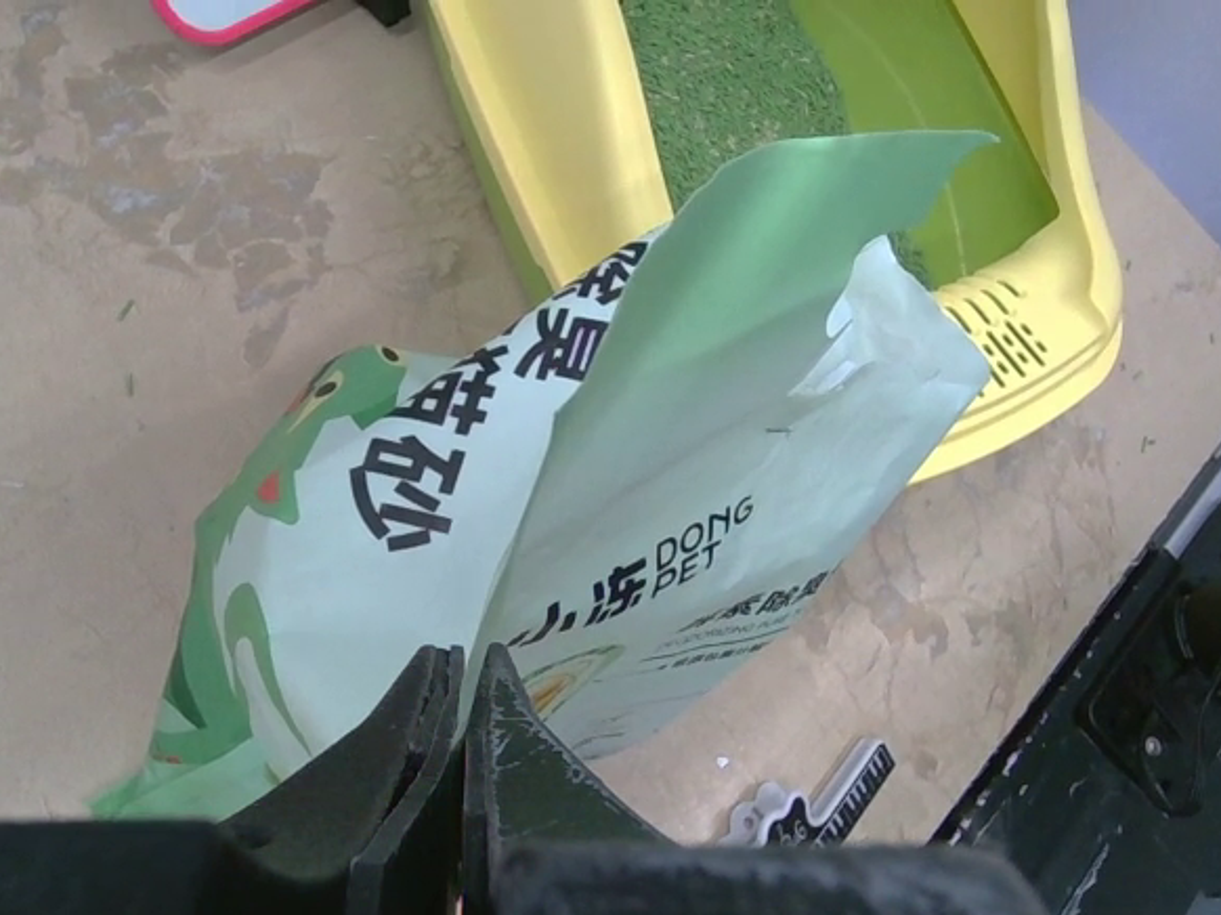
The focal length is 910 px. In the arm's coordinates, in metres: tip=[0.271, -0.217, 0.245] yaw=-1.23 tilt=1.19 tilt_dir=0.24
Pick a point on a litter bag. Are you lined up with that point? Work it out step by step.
Litter bag: pixel (590, 494)
Going straight down, the gripper lands at: (340, 767)
Gap right in the picture ≈ 0.017 m
Gap up in the picture ≈ 0.026 m
Picture right, in the arm's axes = (cos(yaw), sin(yaw)) = (cos(-1.23), sin(-1.23)) = (0.334, -0.942)
Picture up, in the arm's axes = (-sin(yaw), cos(yaw)) = (0.942, 0.334)
Move = gap right × picture right + gap up × picture up = 0.017 × (0.334, -0.942) + 0.026 × (0.942, 0.334) = (0.030, -0.007) m
New position = tip + move = (0.271, -0.217) + (0.030, -0.007) = (0.301, -0.224) m
Length of the move = √(0.030² + (-0.007)²) = 0.031 m
Lined up (within 0.02 m)? 0.031 ≥ 0.02, so no
